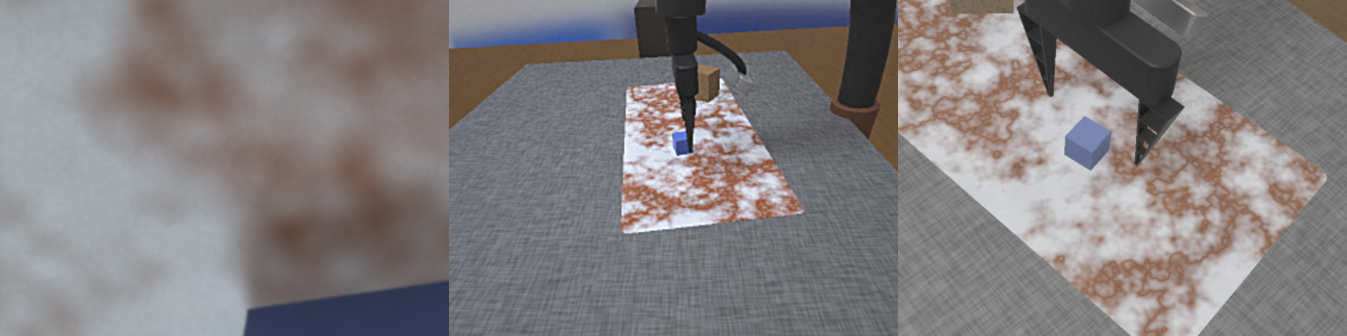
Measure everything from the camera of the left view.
The camera sees point (443, 306) at a depth of 12.2 cm.
The direct distance between point (396, 100) and point (225, 245) works out to 3.1 cm.
The z-distance from the camera to point (422, 174) is 12.1 cm.
The actual distance between point (195, 25) and point (443, 306) is close to 4.8 cm.
Along the camera's viewing axis, point (225, 245) is 12.9 cm out.
The distance between the lens and point (396, 100) is 11.7 cm.
The range from the camera to point (195, 25) is 11.6 cm.
